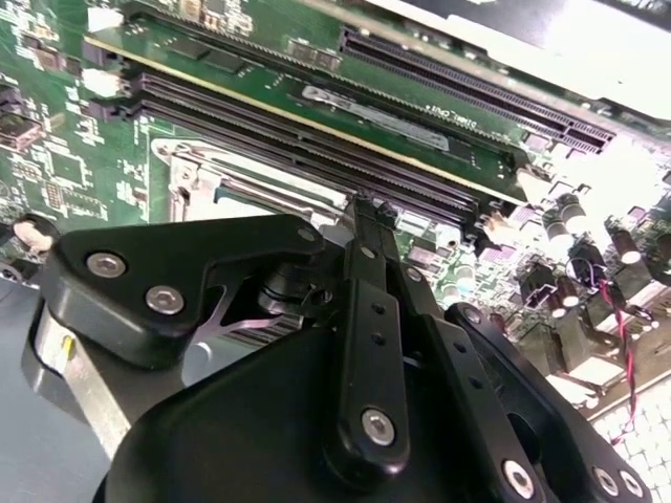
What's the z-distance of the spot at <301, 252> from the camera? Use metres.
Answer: Around 0.104 metres
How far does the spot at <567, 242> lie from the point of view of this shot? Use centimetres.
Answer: Around 15.5 centimetres
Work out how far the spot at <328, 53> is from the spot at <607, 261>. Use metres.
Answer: Around 0.134 metres
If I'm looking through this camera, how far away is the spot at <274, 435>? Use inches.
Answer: Around 2.4 inches
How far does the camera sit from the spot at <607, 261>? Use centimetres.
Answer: Around 16.6 centimetres
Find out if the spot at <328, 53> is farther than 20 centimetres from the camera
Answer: No
